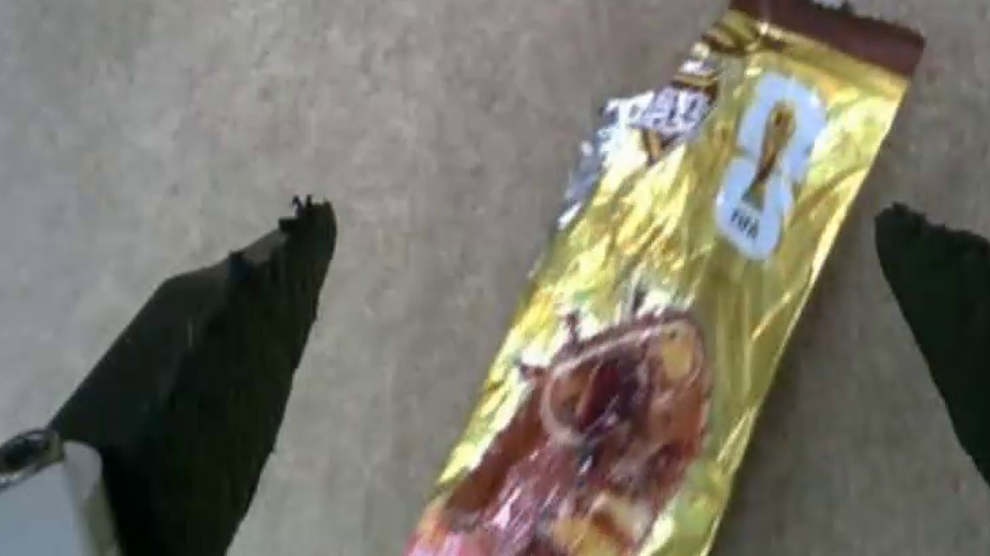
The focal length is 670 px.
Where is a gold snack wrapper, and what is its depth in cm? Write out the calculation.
Pixel: (569, 524)
Edges: (529, 289), (763, 399)
Apparent size = √((763 - 529)² + (399 - 289)²) = 259 px
True size ≈ 7.0 cm
Distance from the camera = focal length · true size / apparent size = 670 · 7.0 / 259 = 18.1 cm
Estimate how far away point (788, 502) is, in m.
0.17
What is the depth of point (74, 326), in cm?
27.9
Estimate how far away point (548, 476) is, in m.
0.18
